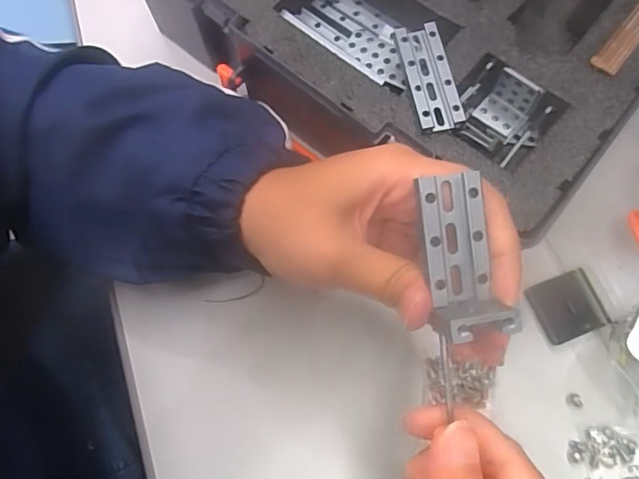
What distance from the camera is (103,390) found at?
16.11 inches

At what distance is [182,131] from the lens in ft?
0.781

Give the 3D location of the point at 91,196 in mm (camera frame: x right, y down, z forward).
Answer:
(-118, -22, 256)

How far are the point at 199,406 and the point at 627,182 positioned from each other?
1.031ft

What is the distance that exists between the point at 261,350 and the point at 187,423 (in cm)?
5.8

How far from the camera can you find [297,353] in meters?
0.294

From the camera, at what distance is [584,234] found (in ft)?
1.037

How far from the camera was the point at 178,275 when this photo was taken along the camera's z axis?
0.303 meters

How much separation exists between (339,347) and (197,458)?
101 mm

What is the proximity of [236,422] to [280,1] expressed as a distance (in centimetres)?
24.7

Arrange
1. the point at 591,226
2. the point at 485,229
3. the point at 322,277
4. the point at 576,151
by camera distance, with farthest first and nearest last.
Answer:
1. the point at 591,226
2. the point at 576,151
3. the point at 322,277
4. the point at 485,229

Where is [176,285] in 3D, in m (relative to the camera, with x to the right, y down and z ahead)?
(-0.087, 0.028, 0.301)

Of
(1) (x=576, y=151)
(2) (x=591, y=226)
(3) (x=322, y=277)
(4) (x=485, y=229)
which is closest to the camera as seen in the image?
(4) (x=485, y=229)

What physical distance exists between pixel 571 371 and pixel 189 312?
230 millimetres

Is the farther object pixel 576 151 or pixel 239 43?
pixel 239 43

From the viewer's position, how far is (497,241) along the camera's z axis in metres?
0.180

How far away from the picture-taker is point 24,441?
32.7 cm

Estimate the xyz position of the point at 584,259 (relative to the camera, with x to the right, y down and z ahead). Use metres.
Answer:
(0.166, 0.012, 0.310)

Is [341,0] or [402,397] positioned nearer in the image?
[402,397]

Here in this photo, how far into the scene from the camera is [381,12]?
1.033 ft

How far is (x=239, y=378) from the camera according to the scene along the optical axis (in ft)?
0.952

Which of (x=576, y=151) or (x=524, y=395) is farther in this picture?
(x=524, y=395)

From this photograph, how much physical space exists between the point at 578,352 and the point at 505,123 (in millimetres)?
143
